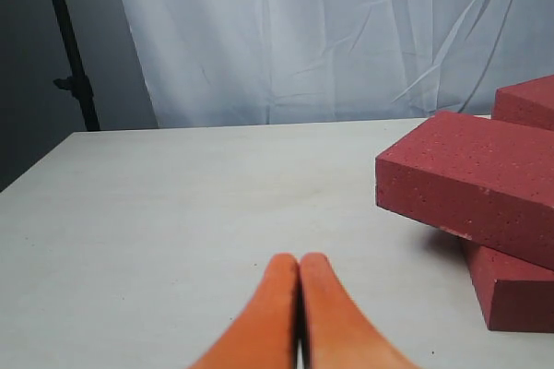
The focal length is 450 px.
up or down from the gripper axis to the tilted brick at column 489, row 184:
down
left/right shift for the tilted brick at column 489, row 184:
13.1 centimeters right
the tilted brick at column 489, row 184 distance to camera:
31.1 centimeters
